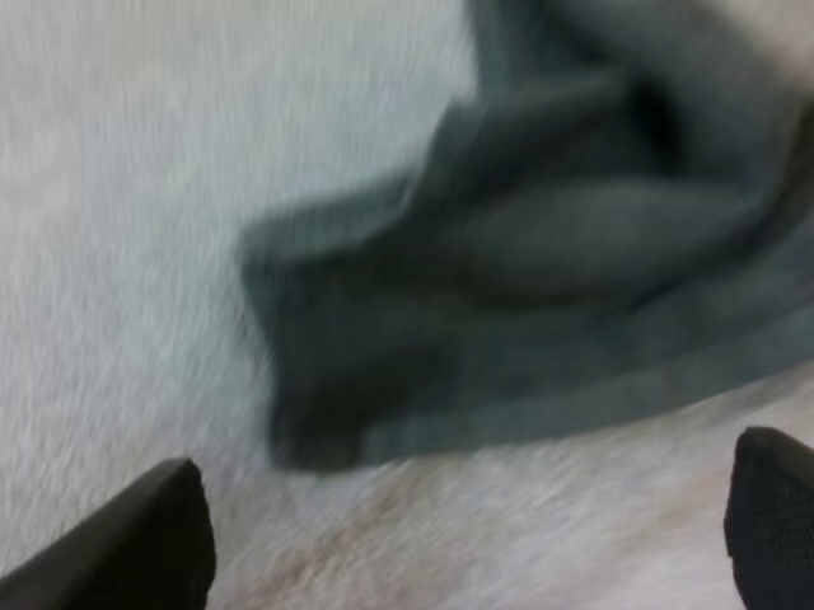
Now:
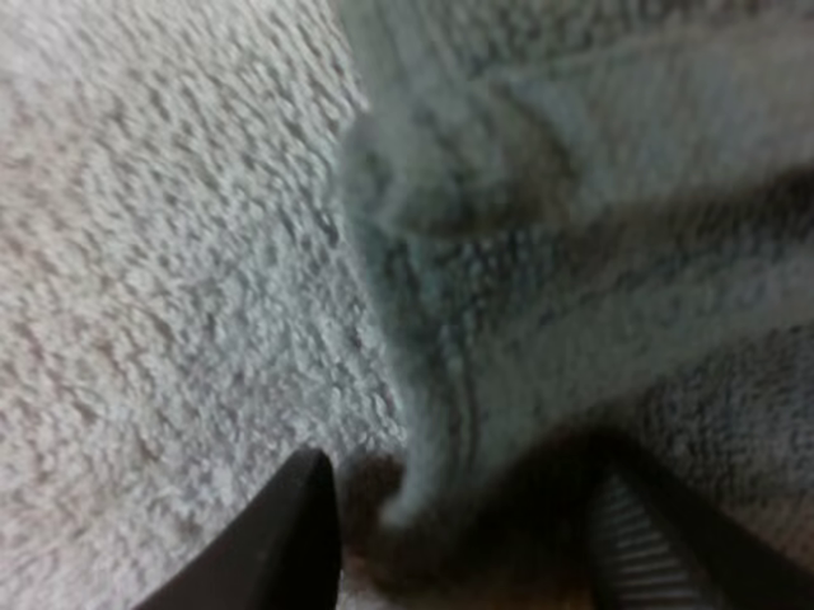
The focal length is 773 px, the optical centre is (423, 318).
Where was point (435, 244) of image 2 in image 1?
[299, 316]
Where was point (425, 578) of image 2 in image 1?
[303, 454]
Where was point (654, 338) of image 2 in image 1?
[387, 350]
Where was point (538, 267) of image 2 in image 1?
[338, 323]
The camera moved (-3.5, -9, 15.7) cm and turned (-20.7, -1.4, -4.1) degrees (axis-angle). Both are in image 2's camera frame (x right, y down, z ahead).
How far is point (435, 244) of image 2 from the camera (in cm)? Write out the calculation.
Same point in image 1: (299, 316)
Lens distortion: small
Corrected for the turn = (299, 316) rotated by (20.7, 1.4, 4.1) degrees = (321, 15)
Shift in y = 15 - 244 = -229 px
Pixels from centre = 15 - 318 = -303 px
Depth = (focal length × move down - pixels from centre × move ahead) / shift = (773 × (-9) - (-303) × 15.7) / (-229) = (-6957 - (-4757.1)) / (-229) = -2199.9 / (-229) = 9.6 cm
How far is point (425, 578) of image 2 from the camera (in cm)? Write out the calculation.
Same point in image 1: (303, 454)
Lens distortion: small
Corrected for the turn = (303, 454) rotated by (20.7, 1.4, 4.1) degrees = (323, 164)
Shift in y = 164 - 578 = -414 px
Pixels from centre = 164 - 318 = -154 px
Depth = (focal length × move down - pixels from centre × move ahead) / shift = (773 × (-9) - (-154) × 15.7) / (-414) = (-6957 - (-2417.8)) / (-414) = -4539.2 / (-414) = 11.0 cm
